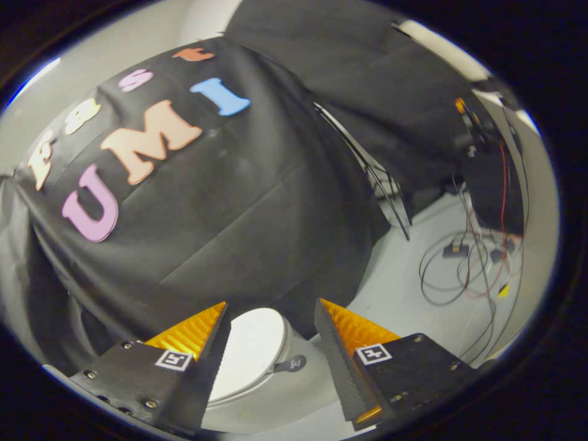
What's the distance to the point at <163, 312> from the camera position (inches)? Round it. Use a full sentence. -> The point at <163, 312> has a depth from the camera of 26 inches.
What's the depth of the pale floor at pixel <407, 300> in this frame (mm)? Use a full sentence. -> The z-distance from the camera to the pale floor at pixel <407, 300> is 641 millimetres.
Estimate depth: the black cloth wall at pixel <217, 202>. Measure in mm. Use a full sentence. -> The range from the camera to the black cloth wall at pixel <217, 202> is 739 millimetres.
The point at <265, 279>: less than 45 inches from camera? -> yes
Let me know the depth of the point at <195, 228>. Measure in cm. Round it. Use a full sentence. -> Seen from the camera, the point at <195, 228> lies at a depth of 71 centimetres.
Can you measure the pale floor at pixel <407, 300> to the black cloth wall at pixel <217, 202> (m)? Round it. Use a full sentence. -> The vector from the pale floor at pixel <407, 300> to the black cloth wall at pixel <217, 202> has a length of 0.87 metres.
